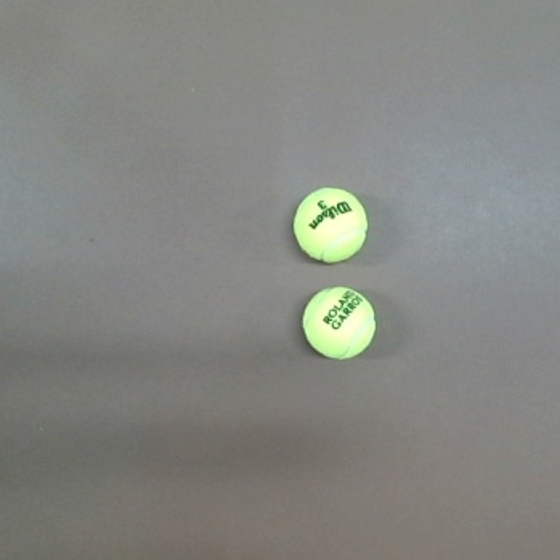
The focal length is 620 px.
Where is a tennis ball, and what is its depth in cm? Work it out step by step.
Position in the image: (329, 223)
Edge pixels: (330, 188), (330, 262)
Apparent size = 262 - 188 = 74 px
True size ≈ 6.7 cm
Depth = focal length * true size / apparent size = 620 * 6.7 / 74 = 56.1 cm
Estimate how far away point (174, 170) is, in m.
0.610
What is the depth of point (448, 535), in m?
0.663
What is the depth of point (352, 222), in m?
0.562
